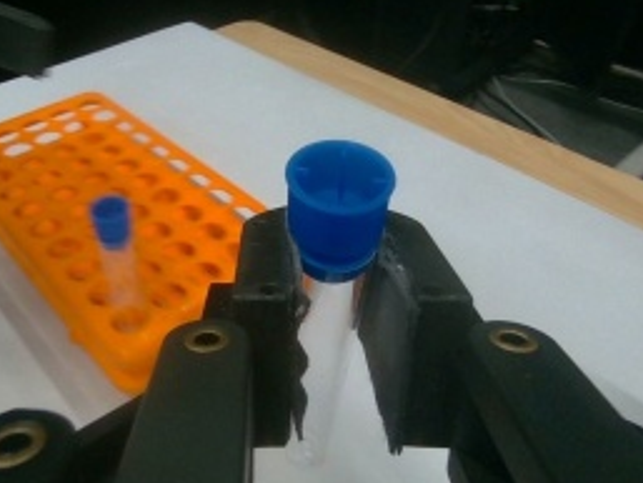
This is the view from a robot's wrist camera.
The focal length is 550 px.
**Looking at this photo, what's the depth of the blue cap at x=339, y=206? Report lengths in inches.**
2.7 inches.

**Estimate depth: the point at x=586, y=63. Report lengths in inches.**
65.2 inches.

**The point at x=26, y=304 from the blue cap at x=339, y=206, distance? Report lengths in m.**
0.311 metres.

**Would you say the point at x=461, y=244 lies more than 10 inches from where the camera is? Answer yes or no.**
Yes.

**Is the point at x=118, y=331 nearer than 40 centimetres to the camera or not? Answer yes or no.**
Yes.

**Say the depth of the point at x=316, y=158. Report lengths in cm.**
7.3 centimetres.

